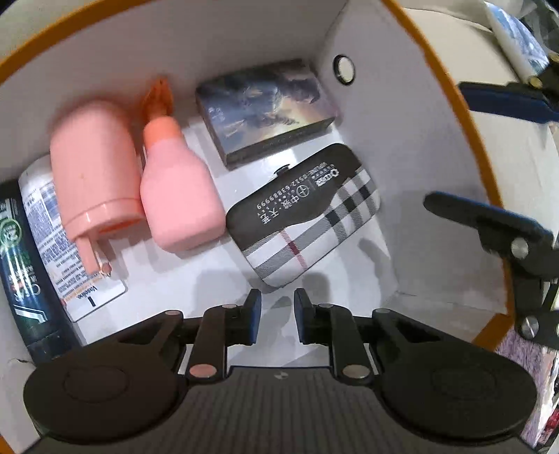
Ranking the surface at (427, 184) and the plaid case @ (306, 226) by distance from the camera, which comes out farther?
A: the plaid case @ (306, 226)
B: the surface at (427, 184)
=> A: the plaid case @ (306, 226)
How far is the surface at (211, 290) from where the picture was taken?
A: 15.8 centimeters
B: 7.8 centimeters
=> A: 15.8 centimeters
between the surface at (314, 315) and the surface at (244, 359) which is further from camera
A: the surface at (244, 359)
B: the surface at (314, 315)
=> A: the surface at (244, 359)
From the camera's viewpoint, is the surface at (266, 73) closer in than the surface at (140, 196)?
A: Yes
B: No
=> B: No
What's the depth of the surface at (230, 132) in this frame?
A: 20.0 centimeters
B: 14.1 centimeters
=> B: 14.1 centimeters
